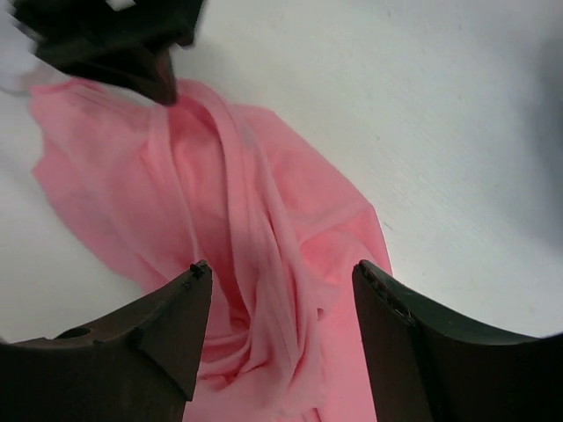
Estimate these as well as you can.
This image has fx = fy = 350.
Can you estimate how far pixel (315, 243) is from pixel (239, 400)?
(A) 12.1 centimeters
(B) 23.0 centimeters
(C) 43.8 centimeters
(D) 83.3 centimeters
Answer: A
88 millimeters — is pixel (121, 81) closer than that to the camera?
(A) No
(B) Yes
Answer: A
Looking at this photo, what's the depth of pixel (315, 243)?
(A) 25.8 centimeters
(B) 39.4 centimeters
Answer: A
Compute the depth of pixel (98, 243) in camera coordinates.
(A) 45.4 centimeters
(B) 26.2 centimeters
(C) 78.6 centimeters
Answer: B
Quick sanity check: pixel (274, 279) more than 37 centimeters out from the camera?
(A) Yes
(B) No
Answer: B
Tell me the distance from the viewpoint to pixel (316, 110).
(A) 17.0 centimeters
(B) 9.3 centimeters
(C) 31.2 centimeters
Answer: C
